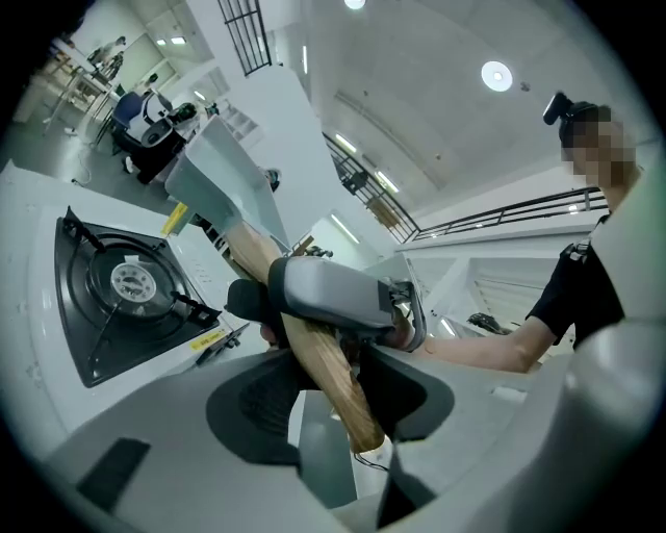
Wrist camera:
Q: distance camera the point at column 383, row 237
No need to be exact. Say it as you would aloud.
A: four hundred ten centimetres
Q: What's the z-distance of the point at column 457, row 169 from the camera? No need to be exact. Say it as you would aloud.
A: three hundred sixty-two centimetres
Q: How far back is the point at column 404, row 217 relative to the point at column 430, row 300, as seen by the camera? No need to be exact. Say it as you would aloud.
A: two hundred eighty-three centimetres
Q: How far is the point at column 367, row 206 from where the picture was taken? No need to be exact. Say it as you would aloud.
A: four hundred ten centimetres
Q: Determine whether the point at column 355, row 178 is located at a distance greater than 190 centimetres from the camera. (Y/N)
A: Y
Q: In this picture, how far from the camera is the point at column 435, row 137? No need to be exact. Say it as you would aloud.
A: three hundred forty-two centimetres
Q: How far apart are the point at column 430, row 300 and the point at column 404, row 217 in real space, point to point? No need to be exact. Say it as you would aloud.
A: three hundred sixty-three centimetres
